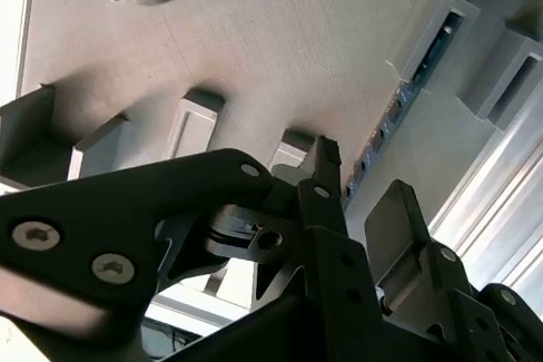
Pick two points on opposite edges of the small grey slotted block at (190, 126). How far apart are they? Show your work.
Actual size ≈ 1.7 cm
Edge pixels: (174, 120), (211, 134)
Size in pixels = √((211 - 174)² + (134 - 120)²) = 40 px
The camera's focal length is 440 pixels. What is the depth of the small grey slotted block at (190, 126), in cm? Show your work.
Distance from the camera = focal length · actual size / size in pixels = 440 · 1.7 / 40 = 18.7 cm
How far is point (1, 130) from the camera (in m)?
0.175
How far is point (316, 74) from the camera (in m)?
0.196
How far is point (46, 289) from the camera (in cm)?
6.2
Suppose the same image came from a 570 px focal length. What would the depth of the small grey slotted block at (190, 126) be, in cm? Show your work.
Distance from the camera = focal length · actual size / size in pixels = 570 · 1.7 / 40 = 24.2 cm
